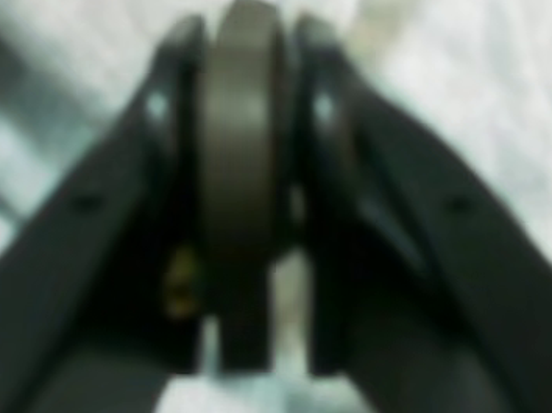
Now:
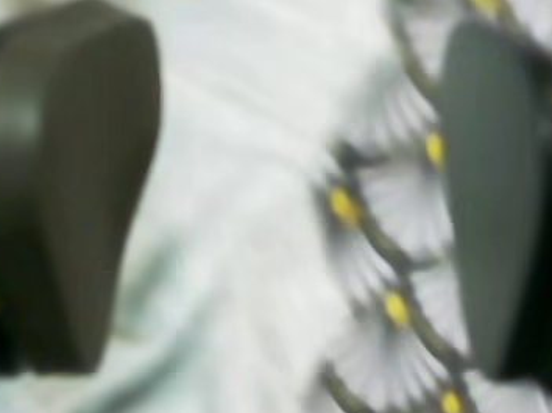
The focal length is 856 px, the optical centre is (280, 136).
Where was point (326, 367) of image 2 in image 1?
out of view
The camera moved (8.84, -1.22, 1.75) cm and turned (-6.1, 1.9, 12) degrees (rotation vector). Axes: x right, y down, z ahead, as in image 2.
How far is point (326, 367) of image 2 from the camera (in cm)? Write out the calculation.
Match in image 1: out of view, so can't triangulate
Depth by eye ~ 20.1 cm
